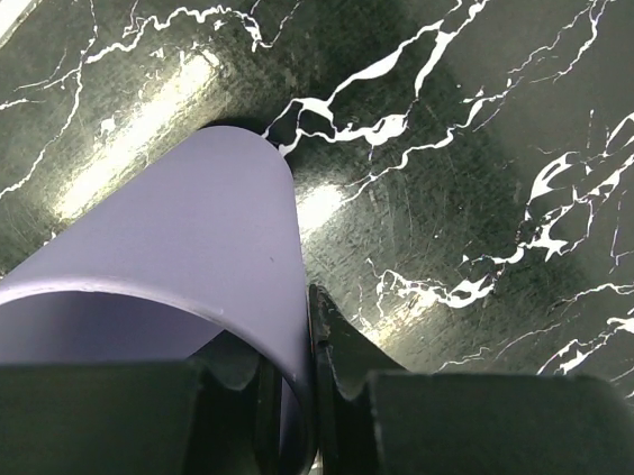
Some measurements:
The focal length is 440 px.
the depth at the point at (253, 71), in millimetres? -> ~195 millimetres.
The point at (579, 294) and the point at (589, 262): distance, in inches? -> ~0.8 inches.
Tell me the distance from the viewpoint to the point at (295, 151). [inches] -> ~8.3 inches.
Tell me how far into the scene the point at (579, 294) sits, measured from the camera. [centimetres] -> ~25.5 centimetres.
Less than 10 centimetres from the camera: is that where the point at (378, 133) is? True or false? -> False.
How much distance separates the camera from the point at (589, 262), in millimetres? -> ~246 millimetres.
